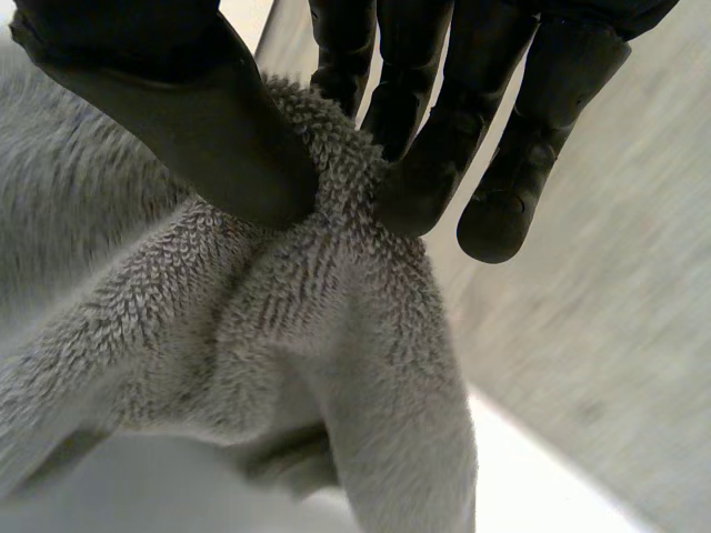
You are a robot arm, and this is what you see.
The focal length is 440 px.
viewer distance to point column 681, row 445 (inches) = 18.0
camera-to-point column 671, row 200 distance (inches) = 18.3
depth of point column 632, row 220 (inches) = 19.1
measured distance point column 626, row 410 to point column 636, row 383 (inches) = 1.3
point column 681, row 445 to point column 548, row 255 straight line (inches) = 9.5
spatial distance point column 547, row 354 to point column 671, row 200 (inches) = 8.6
